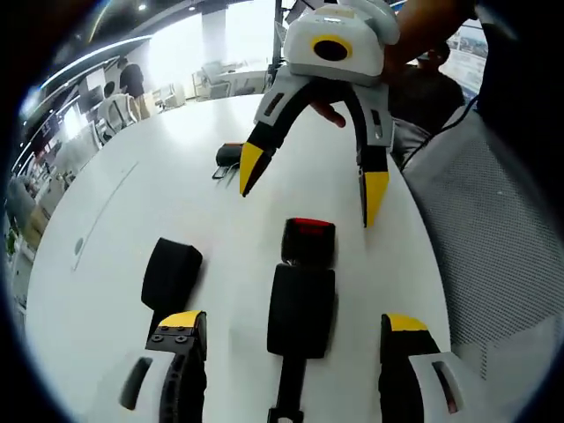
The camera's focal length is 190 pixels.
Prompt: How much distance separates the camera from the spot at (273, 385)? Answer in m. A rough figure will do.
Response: 0.11 m

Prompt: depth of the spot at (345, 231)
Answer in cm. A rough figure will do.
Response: 20 cm

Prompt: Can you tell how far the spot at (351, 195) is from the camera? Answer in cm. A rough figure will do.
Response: 23 cm

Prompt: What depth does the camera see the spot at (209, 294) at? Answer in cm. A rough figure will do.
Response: 16 cm

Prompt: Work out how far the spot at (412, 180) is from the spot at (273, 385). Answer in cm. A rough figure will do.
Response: 33 cm

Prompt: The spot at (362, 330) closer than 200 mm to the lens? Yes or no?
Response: yes

